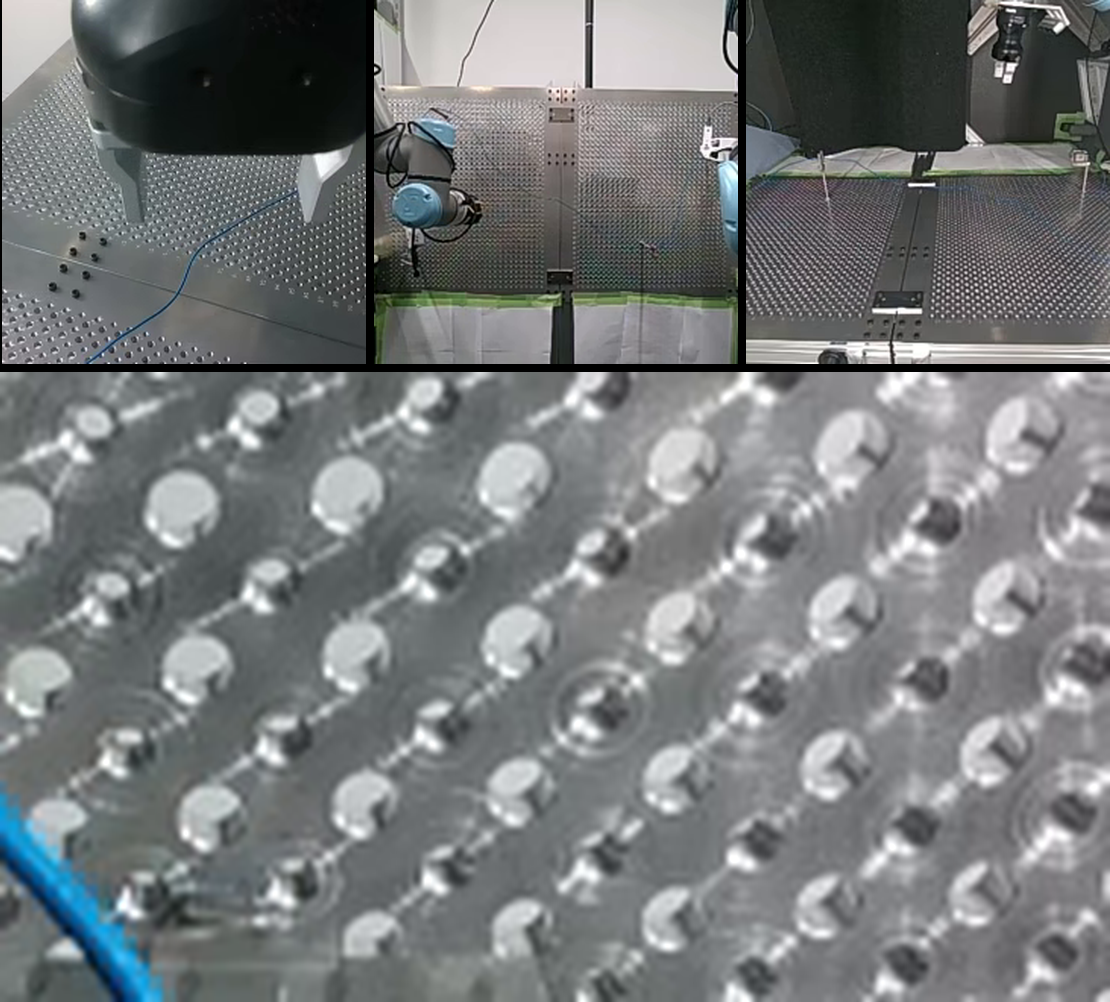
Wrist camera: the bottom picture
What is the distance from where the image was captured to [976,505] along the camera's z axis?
253mm

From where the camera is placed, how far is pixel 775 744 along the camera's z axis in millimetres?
258

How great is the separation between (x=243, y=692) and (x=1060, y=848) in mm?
110

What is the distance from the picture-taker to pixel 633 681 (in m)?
0.252

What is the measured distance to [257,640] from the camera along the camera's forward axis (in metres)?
0.242

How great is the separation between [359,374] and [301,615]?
1.16 inches

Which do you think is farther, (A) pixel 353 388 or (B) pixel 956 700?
(B) pixel 956 700

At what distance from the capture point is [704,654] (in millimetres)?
253

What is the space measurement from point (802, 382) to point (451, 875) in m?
0.074

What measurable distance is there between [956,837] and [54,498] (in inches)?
4.89

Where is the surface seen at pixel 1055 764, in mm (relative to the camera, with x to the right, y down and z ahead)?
(63, 11, 266)

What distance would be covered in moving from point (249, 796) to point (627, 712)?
4.9 cm

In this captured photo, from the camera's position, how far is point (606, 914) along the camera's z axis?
262 millimetres

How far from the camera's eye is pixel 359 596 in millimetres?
243

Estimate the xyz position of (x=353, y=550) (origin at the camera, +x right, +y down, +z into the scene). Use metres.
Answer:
(-0.024, -0.017, 0.241)

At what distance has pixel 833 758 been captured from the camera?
0.866ft

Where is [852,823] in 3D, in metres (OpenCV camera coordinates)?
(0.038, 0.018, 0.264)

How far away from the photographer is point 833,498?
250 millimetres
